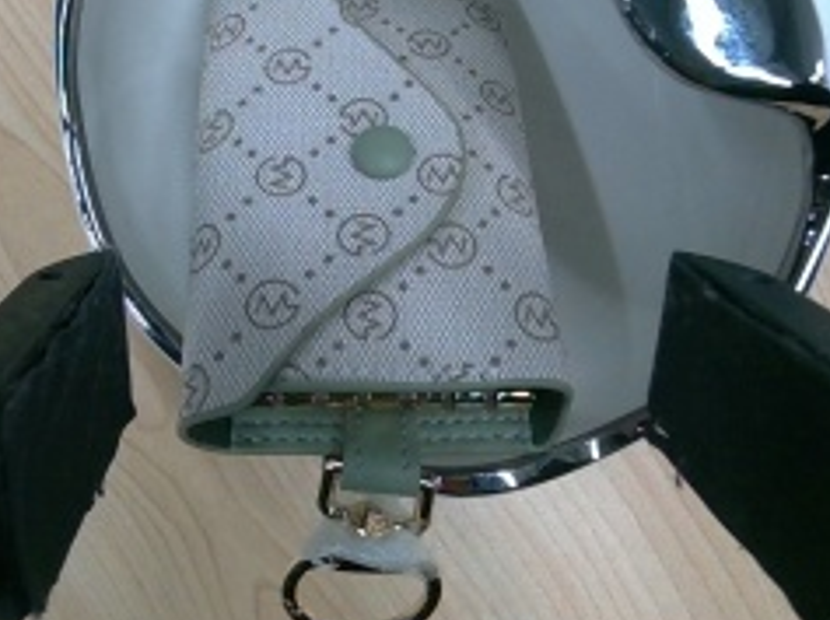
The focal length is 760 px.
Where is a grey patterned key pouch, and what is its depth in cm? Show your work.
Position in the image: (372, 345)
Opposite edges: (195, 271), (548, 293)
Apparent size = sqrt((548 - 195)^2 + (293 - 271)^2) = 354 px
True size ≈ 5.8 cm
Distance = focal length * true size / apparent size = 760 * 5.8 / 354 = 12.5 cm
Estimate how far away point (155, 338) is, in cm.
13.6
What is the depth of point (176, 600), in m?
0.212
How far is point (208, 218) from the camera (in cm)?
12.8
